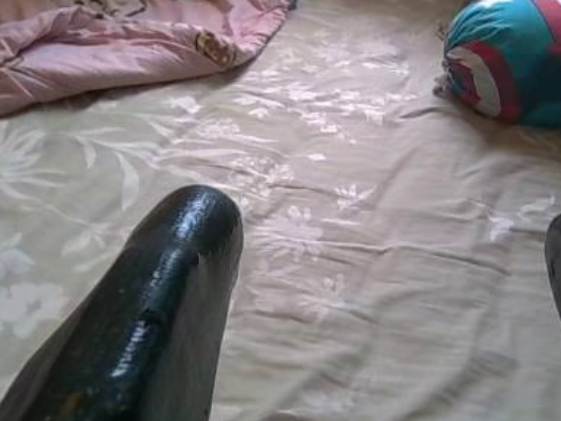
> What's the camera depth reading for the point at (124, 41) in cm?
90.0
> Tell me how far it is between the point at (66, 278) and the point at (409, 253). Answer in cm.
35.3
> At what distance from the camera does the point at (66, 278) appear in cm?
58.2
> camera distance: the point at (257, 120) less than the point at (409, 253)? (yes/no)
No.
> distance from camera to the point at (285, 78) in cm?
95.8
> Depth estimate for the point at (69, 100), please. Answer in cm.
83.6
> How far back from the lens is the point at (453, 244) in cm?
67.1
